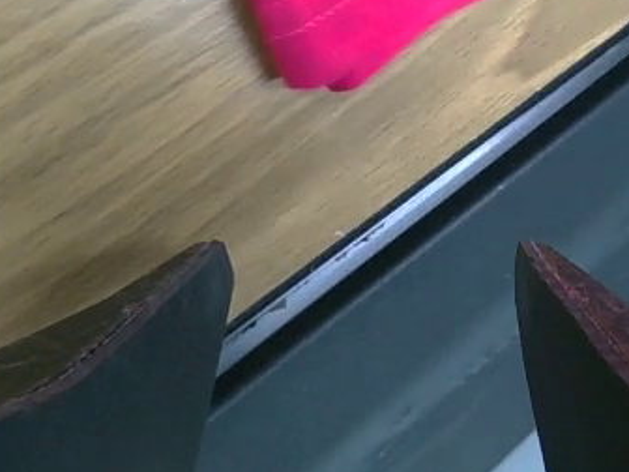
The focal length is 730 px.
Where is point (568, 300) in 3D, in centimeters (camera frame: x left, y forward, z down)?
(-3.7, 10.6, 1.0)

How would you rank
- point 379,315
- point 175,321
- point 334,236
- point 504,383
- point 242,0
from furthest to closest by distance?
point 504,383 → point 379,315 → point 334,236 → point 242,0 → point 175,321

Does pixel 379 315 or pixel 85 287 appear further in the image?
pixel 379 315

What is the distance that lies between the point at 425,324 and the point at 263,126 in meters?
0.092

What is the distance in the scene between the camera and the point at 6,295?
149 mm

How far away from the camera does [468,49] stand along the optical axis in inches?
7.13

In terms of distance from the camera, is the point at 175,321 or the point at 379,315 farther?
the point at 379,315

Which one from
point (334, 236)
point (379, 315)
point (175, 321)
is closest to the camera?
point (175, 321)

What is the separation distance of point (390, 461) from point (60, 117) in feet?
0.526

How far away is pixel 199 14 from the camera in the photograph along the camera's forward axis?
0.140 metres

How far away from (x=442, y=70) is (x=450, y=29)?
11mm

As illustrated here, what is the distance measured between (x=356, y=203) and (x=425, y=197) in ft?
0.083

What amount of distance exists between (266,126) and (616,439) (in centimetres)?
10.2

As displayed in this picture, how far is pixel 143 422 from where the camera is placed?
108mm

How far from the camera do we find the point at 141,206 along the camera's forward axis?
0.508 feet

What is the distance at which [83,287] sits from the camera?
0.157m

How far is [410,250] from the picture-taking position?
0.208 meters

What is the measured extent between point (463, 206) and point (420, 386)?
6.2 centimetres

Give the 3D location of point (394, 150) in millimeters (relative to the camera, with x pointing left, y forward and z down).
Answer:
(-20, 184, -22)

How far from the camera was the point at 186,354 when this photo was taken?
12.7 centimetres

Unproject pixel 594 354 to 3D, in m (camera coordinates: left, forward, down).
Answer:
(-0.035, 0.090, 0.015)

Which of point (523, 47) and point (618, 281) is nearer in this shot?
point (523, 47)

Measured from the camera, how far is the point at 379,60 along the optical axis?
15.7cm
